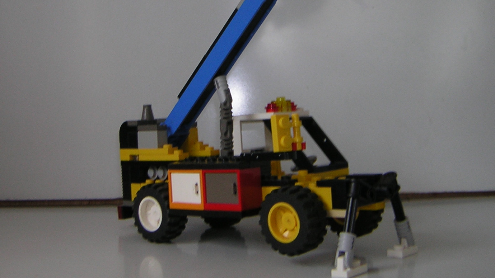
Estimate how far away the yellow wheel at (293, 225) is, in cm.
32.4
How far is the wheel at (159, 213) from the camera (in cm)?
37.9
